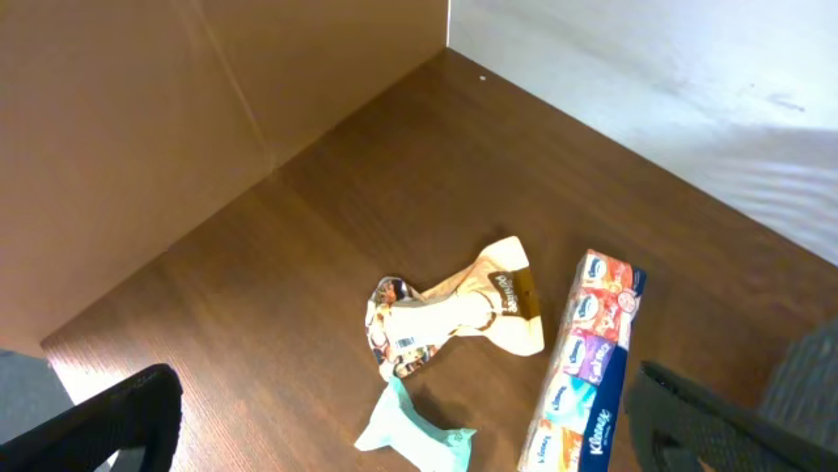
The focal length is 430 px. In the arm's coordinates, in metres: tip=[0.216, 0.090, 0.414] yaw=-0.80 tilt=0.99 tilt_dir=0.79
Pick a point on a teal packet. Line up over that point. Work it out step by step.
Teal packet: pixel (435, 447)
Going straight down, the gripper lands at: (425, 468)
Error right in the picture ~ 0.010 m
Error up in the picture ~ 0.017 m
Picture right, in the arm's axes = (cos(yaw), sin(yaw)) = (cos(-0.80), sin(-0.80)) = (0.697, -0.717)
Picture up, in the arm's axes = (-sin(yaw), cos(yaw)) = (0.717, 0.697)
Move = error right * picture right + error up * picture up = 0.010 * (0.697, -0.717) + 0.017 * (0.717, 0.697) = (0.019, 0.005) m
New position = tip + move = (0.216, 0.090) + (0.019, 0.005) = (0.235, 0.095) m
Distance to move = sqrt(0.019**2 + 0.005**2) = 0.01965 m
Already lined up (within 0.02 m)? 0.01965 < 0.02, so yes
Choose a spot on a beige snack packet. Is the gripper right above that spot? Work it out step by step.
Beige snack packet: pixel (481, 303)
Going straight down, the gripper lands at: (425, 468)
Error right in the picture ~ 0.067 m
Error up in the picture ~ 0.176 m
Picture right, in the arm's axes = (cos(yaw), sin(yaw)) = (cos(-0.80), sin(-0.80)) = (0.697, -0.717)
Picture up, in the arm's axes = (-sin(yaw), cos(yaw)) = (0.717, 0.697)
Move = error right * picture right + error up * picture up = 0.067 * (0.697, -0.717) + 0.176 * (0.717, 0.697) = (0.173, 0.075) m
New position = tip + move = (0.216, 0.090) + (0.173, 0.075) = (0.389, 0.165) m
Distance to move = sqrt(0.173**2 + 0.075**2) = 0.189 m
Lined up (within 0.02 m)? 0.189 >= 0.02, so no
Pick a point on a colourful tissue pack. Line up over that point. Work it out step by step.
Colourful tissue pack: pixel (574, 418)
Going straight down, the gripper lands at: (425, 468)
Error right in the picture ~ 0.152 m
Error up in the picture ~ 0.043 m
Picture right, in the arm's axes = (cos(yaw), sin(yaw)) = (cos(-0.80), sin(-0.80)) = (0.697, -0.717)
Picture up, in the arm's axes = (-sin(yaw), cos(yaw)) = (0.717, 0.697)
Move = error right * picture right + error up * picture up = 0.152 * (0.697, -0.717) + 0.043 * (0.717, 0.697) = (0.137, -0.079) m
New position = tip + move = (0.216, 0.090) + (0.137, -0.079) = (0.353, 0.011) m
Distance to move = sqrt(0.137**2 + (-0.079)**2) = 0.158 m
Already lined up (within 0.02 m)? 0.158 >= 0.02, so no
